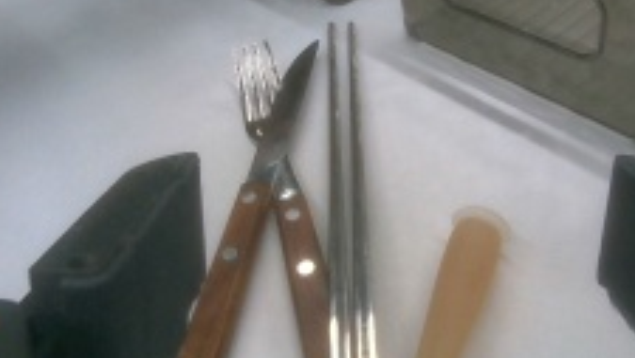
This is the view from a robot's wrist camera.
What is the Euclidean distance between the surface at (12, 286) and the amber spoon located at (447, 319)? about 172 millimetres
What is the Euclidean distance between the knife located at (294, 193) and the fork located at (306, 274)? about 42 millimetres
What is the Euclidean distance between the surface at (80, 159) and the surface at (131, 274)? about 252 millimetres
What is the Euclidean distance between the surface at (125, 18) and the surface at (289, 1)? about 109 millimetres
